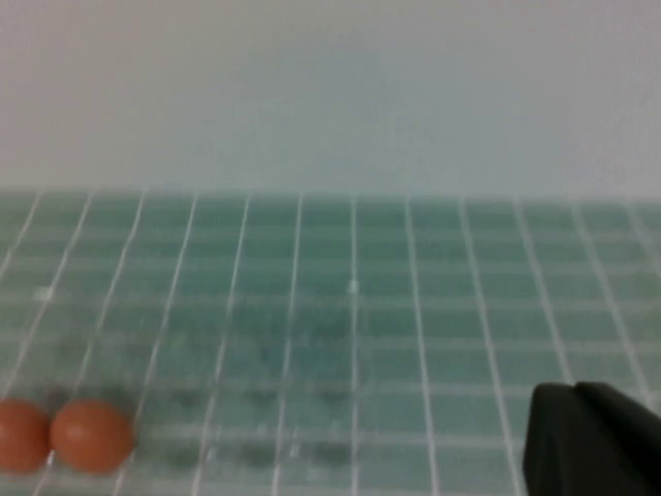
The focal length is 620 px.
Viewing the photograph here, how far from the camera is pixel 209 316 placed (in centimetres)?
48.6

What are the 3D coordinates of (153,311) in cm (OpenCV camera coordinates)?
(-13.7, 3.9, 49.2)

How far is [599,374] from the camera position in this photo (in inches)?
17.42

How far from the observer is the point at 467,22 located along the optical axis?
0.457 m

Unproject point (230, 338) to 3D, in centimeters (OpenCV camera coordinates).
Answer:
(-7.4, 5.8, 47.1)

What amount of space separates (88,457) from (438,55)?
36.5 centimetres

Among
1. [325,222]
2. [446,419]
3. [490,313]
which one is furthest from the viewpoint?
[325,222]

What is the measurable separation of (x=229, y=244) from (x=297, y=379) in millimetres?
153

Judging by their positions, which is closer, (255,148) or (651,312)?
(651,312)

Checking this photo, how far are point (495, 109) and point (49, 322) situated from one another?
0.390 meters

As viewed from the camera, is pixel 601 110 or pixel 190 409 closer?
pixel 190 409

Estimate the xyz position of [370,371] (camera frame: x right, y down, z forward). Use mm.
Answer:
(30, 79, 449)

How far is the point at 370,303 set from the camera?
494 mm

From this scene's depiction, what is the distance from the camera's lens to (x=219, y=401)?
1.421 ft

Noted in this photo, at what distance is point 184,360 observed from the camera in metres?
0.458

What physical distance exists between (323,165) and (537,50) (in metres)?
0.199

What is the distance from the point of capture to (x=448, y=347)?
462 mm

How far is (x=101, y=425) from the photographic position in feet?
1.184

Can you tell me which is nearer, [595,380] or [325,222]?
[595,380]

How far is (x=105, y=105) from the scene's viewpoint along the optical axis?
527mm

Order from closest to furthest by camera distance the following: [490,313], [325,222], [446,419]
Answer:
[446,419], [490,313], [325,222]

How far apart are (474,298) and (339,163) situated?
6.72 inches

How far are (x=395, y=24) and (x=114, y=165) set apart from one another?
284 mm
